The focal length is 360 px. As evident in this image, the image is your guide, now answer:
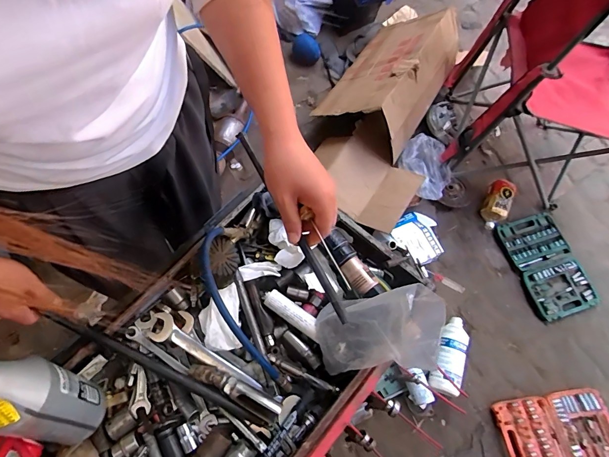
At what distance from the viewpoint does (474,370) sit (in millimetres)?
1302

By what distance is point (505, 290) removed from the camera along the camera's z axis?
146.1cm

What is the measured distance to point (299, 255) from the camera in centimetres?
60.1

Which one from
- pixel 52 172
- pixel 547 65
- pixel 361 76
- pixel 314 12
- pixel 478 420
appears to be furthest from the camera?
pixel 314 12

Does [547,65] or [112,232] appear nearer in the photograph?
[112,232]

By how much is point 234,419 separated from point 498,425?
3.536 ft

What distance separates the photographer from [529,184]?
153.4 centimetres

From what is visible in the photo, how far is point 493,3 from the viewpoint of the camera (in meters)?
1.908

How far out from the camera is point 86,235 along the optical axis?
1.670 feet

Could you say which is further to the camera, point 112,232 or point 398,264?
point 398,264

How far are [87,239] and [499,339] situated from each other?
1403mm

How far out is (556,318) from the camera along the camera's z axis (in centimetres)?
141.3

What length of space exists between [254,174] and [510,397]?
1.217 meters

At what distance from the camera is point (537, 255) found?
149.6cm

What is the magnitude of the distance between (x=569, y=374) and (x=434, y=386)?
524 mm

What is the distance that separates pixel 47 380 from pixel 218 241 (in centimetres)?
29.2

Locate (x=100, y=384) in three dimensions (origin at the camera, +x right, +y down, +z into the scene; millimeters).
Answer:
(-332, 253, 557)

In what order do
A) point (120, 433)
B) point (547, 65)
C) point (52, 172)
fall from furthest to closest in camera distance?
point (547, 65) > point (120, 433) > point (52, 172)

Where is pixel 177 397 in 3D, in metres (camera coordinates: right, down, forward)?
(-0.200, 0.264, 0.549)

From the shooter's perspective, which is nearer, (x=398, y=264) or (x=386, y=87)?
(x=398, y=264)

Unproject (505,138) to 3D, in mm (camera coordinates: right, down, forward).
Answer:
(898, -405, 1715)

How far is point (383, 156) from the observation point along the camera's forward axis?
151.2cm

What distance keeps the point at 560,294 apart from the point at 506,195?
0.413 meters
